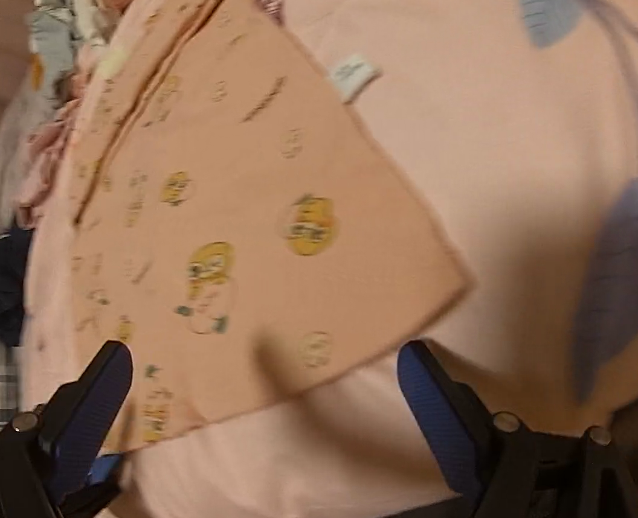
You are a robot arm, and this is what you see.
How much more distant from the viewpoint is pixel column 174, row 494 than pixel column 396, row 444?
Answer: Roughly 67 mm.
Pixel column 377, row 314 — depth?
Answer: It's about 123 mm away.
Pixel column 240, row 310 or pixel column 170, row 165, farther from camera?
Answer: Pixel column 170, row 165 is the farther one.
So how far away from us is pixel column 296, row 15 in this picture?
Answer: The depth is 182 mm.
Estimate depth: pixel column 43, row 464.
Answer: 54 mm, roughly.
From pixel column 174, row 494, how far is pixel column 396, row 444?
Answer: Roughly 155 mm in a straight line.
